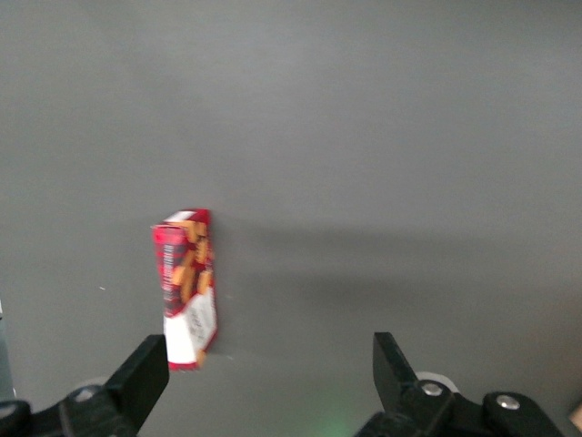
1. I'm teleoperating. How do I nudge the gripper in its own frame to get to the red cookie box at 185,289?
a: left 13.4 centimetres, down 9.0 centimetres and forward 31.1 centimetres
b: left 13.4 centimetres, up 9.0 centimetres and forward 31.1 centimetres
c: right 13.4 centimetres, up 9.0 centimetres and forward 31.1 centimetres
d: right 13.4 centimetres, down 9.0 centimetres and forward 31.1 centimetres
a
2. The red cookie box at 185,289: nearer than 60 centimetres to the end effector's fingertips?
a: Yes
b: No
a
